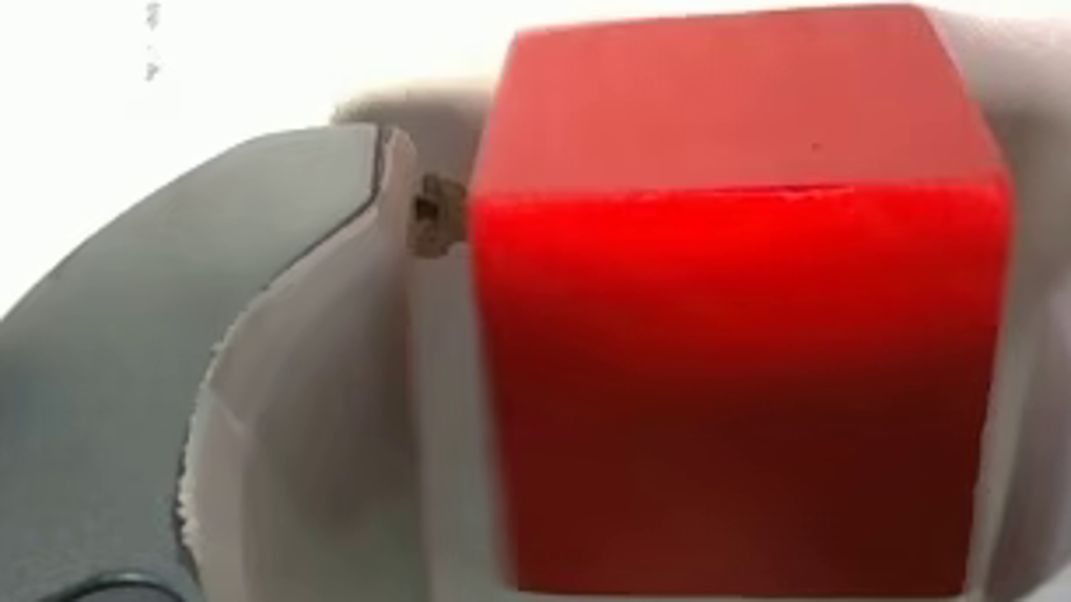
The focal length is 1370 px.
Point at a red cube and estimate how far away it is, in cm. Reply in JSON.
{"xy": [736, 355], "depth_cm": 10.5}
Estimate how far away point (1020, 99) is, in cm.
13.2
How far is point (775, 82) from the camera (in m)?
0.116
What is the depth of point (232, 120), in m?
0.150
